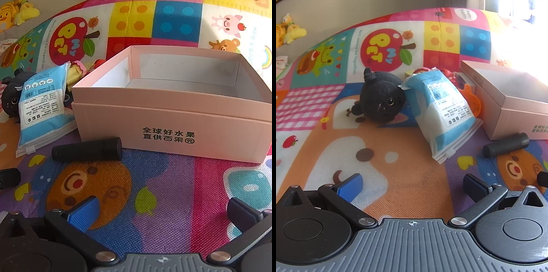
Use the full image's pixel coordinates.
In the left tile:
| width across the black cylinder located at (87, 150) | 0.02 m |
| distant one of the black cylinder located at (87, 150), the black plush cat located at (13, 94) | the black plush cat |
